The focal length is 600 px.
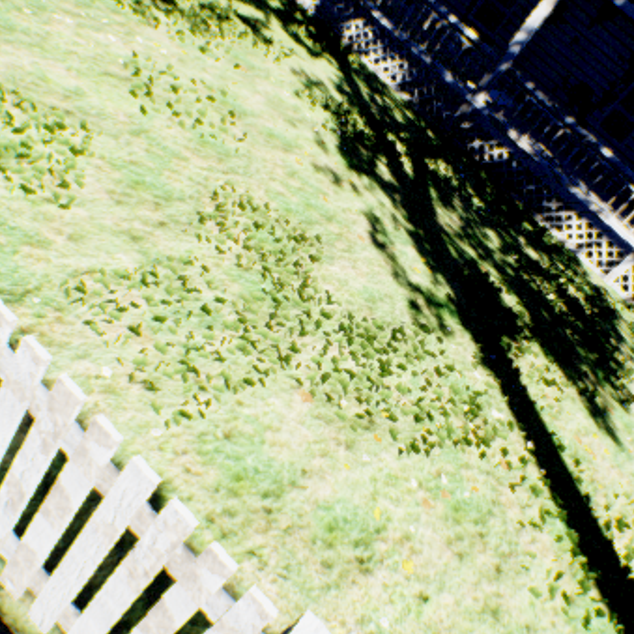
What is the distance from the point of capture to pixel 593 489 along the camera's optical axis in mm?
6233

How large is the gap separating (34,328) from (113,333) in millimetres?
477

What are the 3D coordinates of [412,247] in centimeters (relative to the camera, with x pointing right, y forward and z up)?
(134, 809, 95)

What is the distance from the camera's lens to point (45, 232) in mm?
4590

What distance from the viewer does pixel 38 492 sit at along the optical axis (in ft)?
10.7

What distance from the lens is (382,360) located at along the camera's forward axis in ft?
18.6

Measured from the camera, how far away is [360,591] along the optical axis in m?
3.81

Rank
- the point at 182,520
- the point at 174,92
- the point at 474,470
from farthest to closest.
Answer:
the point at 174,92
the point at 474,470
the point at 182,520

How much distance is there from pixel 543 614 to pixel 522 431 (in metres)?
2.08

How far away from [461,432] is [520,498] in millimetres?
801

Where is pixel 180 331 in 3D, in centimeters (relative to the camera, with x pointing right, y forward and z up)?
(-98, 460, -11)

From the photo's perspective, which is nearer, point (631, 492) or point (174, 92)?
point (631, 492)

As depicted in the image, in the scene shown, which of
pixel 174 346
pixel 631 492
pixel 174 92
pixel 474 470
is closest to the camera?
pixel 174 346

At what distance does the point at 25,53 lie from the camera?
618cm

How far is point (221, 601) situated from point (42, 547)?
87 centimetres

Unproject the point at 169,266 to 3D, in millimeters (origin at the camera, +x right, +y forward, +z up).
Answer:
(-1166, 5030, 415)

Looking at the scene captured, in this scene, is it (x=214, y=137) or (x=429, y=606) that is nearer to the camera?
(x=429, y=606)

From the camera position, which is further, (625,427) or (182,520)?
(625,427)

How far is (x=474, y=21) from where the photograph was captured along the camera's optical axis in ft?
56.8

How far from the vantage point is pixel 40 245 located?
176 inches

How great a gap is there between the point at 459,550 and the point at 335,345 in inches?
80.7

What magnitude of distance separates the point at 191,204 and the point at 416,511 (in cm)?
348

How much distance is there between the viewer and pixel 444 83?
14.7 m
